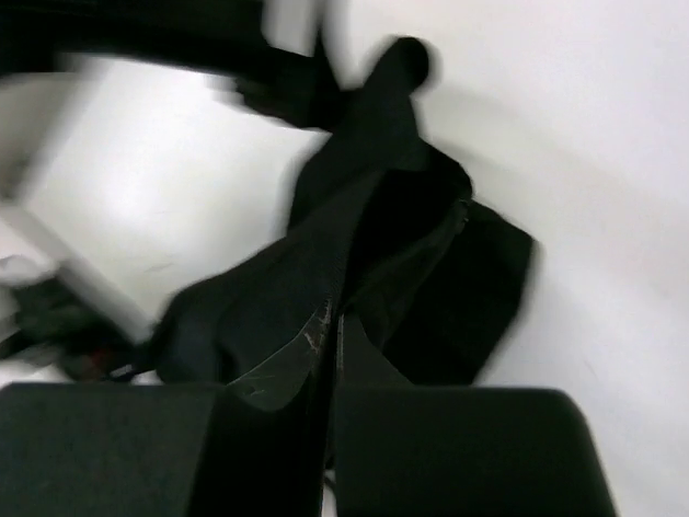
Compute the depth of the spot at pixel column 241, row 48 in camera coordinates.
It's roughly 28.8 centimeters from the lens.
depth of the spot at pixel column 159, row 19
Its depth is about 25.1 centimeters.
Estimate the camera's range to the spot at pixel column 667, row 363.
The camera is 38.2 centimeters from the spot at pixel column 667, row 363.
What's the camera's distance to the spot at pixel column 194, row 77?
Roughly 56.8 centimeters.
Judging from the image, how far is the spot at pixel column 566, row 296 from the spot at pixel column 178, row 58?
Close to 38.8 centimeters.
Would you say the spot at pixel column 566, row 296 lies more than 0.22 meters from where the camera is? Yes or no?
Yes
